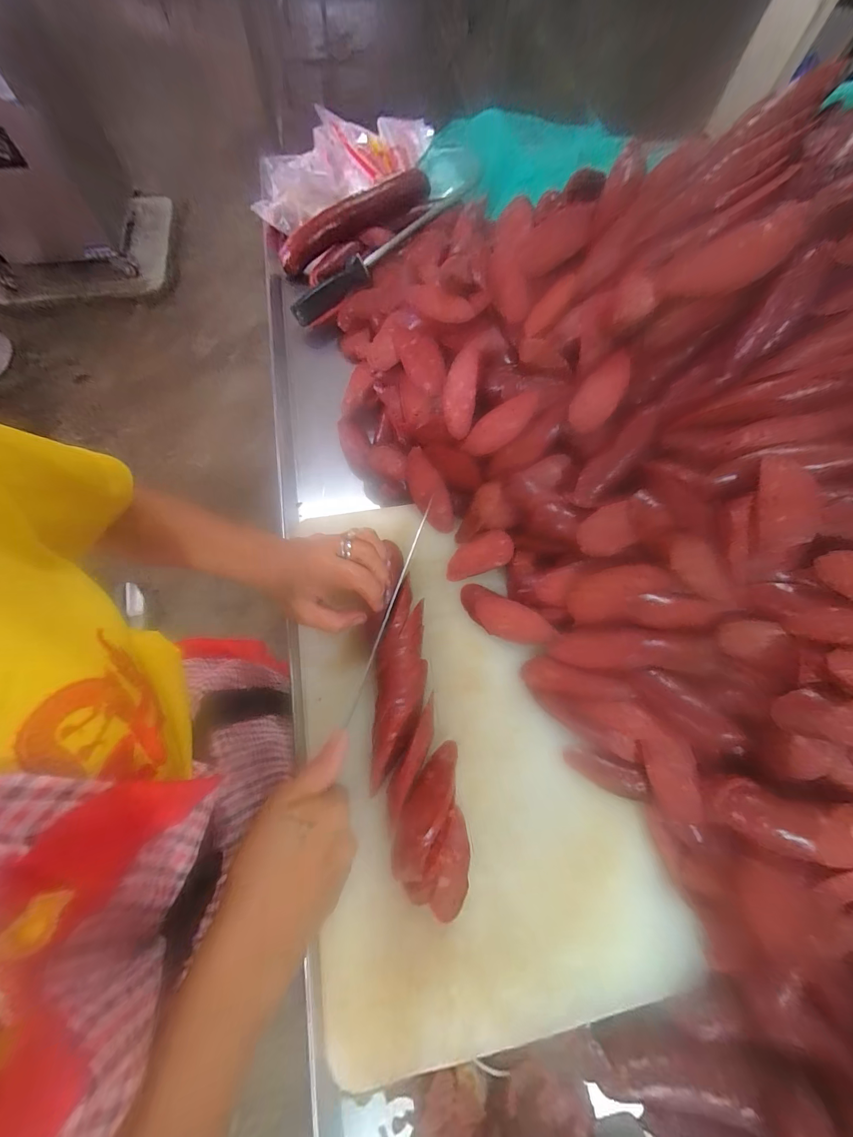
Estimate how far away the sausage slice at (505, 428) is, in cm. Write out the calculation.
Edges: (466, 451), (540, 396)
True size ≈ 9.2 cm
Apparent size = √((540 - 466)² + (451 - 396)²) = 92 px
Focal length ≈ 360 px
Distance = focal length × true size / apparent size = 360 × 9.2 / 92 = 36.0 cm
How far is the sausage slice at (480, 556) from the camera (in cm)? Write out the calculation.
Edges: (447, 567), (514, 544)
True size ≈ 7.2 cm
Apparent size = √((514 - 447)² + (567 - 544)²) = 71 px
Distance = focal length × true size / apparent size = 360 × 7.2 / 71 = 36.5 cm
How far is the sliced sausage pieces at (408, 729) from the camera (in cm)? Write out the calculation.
Edges: (405, 577), (453, 921)
True size ≈ 29.2 cm
Apparent size = √((453 - 405)² + (921 - 577)²) = 347 px
Distance = focal length × true size / apparent size = 360 × 29.2 / 347 = 30.3 cm
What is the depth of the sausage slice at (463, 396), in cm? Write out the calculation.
Edges: (471, 341), (458, 440)
True size ≈ 10.5 cm
Apparent size = √((471 - 458)² + (440 - 341)²) = 100 px
Distance = focal length × true size / apparent size = 360 × 10.5 / 100 = 37.8 cm
